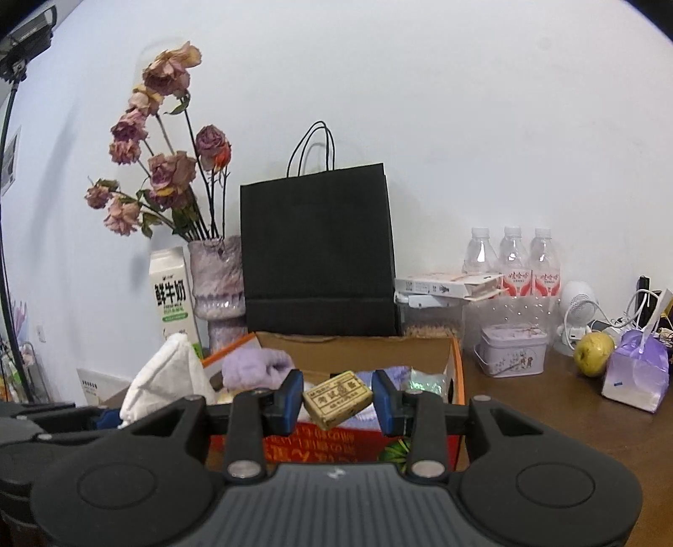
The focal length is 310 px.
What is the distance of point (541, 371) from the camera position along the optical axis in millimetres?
411

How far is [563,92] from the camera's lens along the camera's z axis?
39.4cm

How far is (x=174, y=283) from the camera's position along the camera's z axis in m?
0.517

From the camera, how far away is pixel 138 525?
0.034 metres

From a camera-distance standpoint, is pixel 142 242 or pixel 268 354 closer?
pixel 268 354

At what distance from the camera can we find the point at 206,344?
0.593 metres

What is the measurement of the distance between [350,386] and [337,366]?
13.77 inches

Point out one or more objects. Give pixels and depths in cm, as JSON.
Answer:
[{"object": "small tan block", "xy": [337, 399], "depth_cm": 13.5}]

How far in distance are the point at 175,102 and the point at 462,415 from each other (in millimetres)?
863

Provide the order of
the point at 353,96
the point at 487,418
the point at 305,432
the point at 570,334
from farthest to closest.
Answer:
the point at 353,96 → the point at 570,334 → the point at 305,432 → the point at 487,418

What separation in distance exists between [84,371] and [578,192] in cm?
160.4

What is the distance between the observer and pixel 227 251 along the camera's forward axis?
518 millimetres

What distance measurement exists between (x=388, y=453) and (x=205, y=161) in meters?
0.463

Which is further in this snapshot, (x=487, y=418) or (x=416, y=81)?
(x=416, y=81)

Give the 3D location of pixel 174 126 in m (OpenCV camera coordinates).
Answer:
(-0.404, -0.441, 0.607)

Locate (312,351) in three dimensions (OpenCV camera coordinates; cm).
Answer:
(-4.1, 7.6, 49.4)

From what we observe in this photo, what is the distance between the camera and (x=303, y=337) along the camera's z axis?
500 millimetres

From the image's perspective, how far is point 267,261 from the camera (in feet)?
1.651
